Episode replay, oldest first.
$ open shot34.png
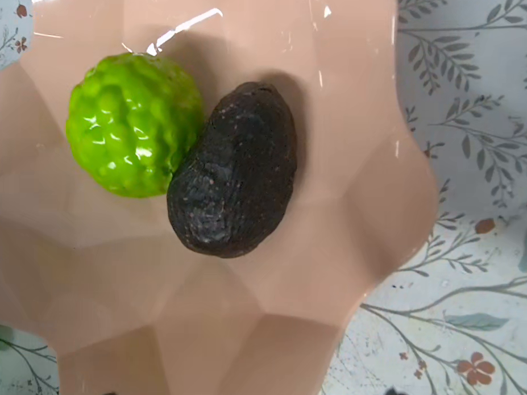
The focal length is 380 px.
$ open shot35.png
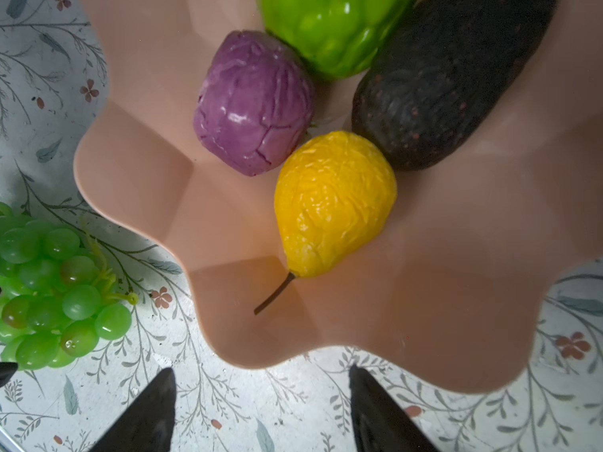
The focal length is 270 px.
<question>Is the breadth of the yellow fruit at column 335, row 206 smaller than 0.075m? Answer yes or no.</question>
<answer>yes</answer>
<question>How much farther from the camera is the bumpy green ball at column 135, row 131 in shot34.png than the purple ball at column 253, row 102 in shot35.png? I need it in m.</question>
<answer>0.080m</answer>
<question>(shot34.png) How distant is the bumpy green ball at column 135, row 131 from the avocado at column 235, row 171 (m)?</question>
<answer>0.052m</answer>
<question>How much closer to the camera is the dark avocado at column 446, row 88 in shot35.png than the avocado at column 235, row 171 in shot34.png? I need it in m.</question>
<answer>0.079m</answer>
